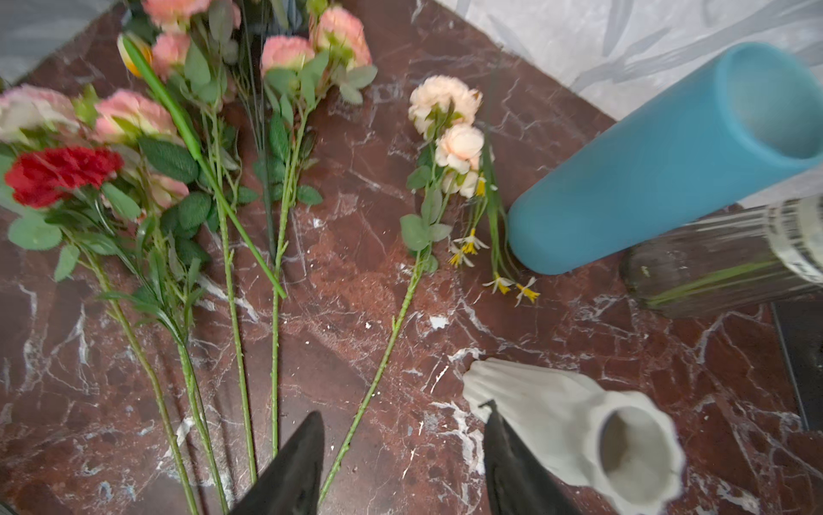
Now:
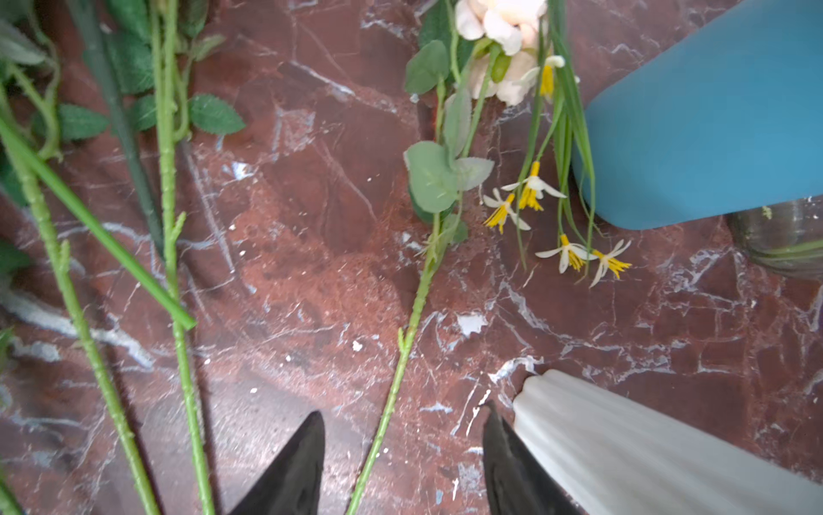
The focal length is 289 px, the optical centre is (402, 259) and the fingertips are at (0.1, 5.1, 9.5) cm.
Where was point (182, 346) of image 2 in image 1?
[276, 309]
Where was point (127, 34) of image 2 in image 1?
[275, 157]
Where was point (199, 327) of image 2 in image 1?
[285, 301]
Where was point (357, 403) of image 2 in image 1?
[364, 360]
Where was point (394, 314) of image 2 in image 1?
[391, 309]
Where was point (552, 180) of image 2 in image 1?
[484, 238]
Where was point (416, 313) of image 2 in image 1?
[403, 309]
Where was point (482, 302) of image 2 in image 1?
[446, 310]
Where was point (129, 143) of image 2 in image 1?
[268, 205]
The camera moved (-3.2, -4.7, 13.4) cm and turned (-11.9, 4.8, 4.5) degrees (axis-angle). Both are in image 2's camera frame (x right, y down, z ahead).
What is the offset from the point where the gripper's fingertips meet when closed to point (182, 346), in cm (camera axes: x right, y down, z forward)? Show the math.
Match in image 1: (276, 309)
Lens distortion: small
Corrected for the turn = (276, 309) rotated by (11.9, -4.8, -4.5) degrees = (251, 260)
Parallax in y = 260 - 346 = -86 px
Pixels from centre = 260 - 259 = 1 px
Depth = (focal length × move down - pixels from centre × move ahead) / parallax = (289 × (-4.7) - 1 × 13.4) / (-86) = (-1358.3 - 13.4) / (-86) = -1371.7 / (-86) = 16.0 cm
Right of the camera ≈ -12.2 cm
Down from the camera ≈ 4.4 cm
Offset = (right, down, depth) - fingertips = (-12.2, 4.4, 16.0) - (0.1, 5.1, 9.5) = (-12.3, -0.7, 6.5) cm
Is that point where the fingertips would close? no
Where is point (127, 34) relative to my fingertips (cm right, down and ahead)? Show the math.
Match in image 1: (275, 157)
Lens distortion: small
Corrected for the turn = (275, 157) rotated by (11.9, -4.8, -4.5) degrees = (218, 90)
Parallax in x = 218 - 127 = 91 px
Pixels from centre = 218 - 402 = -184 px
Depth = (focal length × move right - pixels from centre × move ahead) / parallax = (289 × (-3.2) - (-184) × 13.4) / 91 = (-924.8 - (-2465.6)) / 91 = 1540.8 / 91 = 16.9 cm
Right of the camera ≈ -16.1 cm
Down from the camera ≈ -12.3 cm
Offset = (right, down, depth) - fingertips = (-16.1, -12.3, 16.9) - (0.1, 5.1, 9.5) = (-16.2, -17.4, 7.4) cm
Is that point where the fingertips would close? no
